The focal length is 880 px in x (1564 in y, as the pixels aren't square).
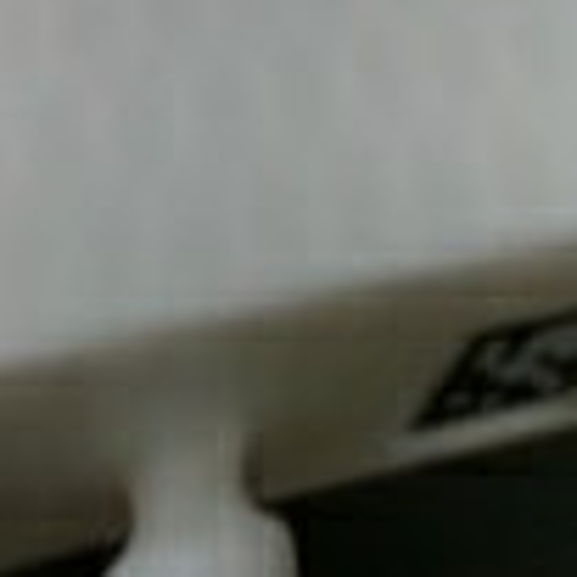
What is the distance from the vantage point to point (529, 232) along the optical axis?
0.232ft

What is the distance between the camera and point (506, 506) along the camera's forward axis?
113 mm

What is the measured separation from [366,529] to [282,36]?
0.05 m

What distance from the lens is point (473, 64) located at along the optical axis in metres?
0.07

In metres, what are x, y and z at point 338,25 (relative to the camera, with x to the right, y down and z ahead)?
(0.004, -0.012, 0.071)

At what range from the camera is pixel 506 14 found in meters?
0.07

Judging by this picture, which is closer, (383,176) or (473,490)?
(383,176)

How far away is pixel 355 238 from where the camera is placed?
68 mm

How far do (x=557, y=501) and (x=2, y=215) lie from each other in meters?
0.08

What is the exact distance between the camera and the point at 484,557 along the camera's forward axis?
11.1 centimetres

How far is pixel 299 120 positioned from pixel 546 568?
0.06 metres

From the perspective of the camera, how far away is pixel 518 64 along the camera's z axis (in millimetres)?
73

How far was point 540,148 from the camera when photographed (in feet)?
0.24

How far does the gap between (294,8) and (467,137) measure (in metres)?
0.01

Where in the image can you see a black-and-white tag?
(546, 366)

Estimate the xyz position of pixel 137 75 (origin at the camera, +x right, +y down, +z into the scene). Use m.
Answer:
(-0.012, -0.009, 0.067)
